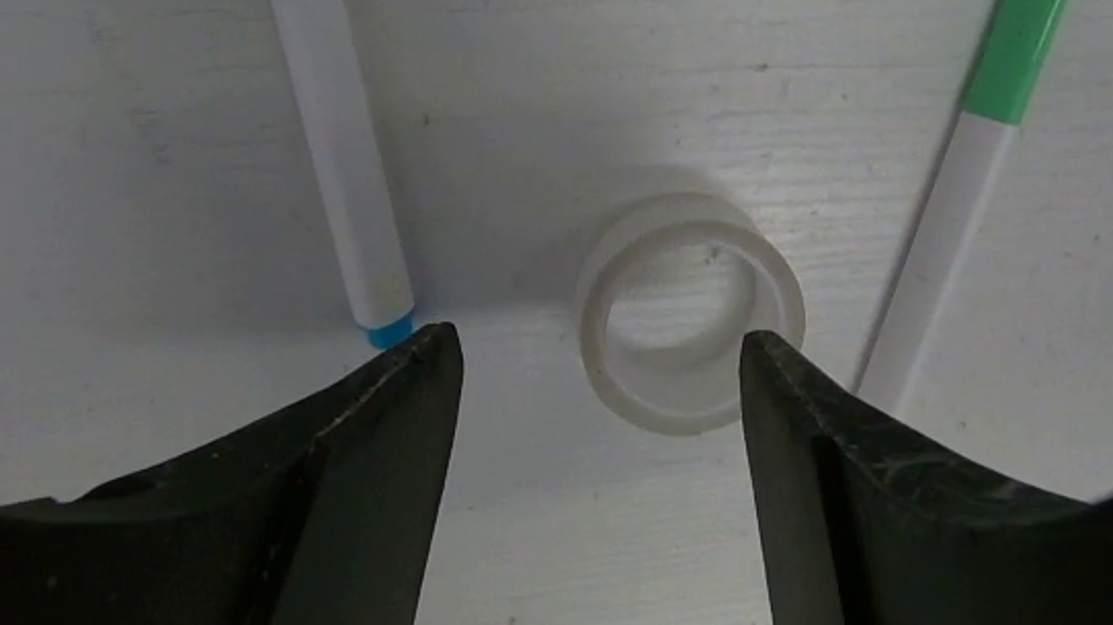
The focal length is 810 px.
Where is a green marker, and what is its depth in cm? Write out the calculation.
Position in the image: (1032, 3)
Opposite edges: (933, 183), (986, 203)
Size in pixels = √((986 - 933)² + (203 - 183)²) = 57 px
Actual size ≈ 1.2 cm
Distance from the camera = focal length · actual size / size in pixels = 810 · 1.2 / 57 = 17.1 cm
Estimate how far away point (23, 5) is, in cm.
14.8
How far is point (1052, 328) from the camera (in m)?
0.207
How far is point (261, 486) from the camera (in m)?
0.075
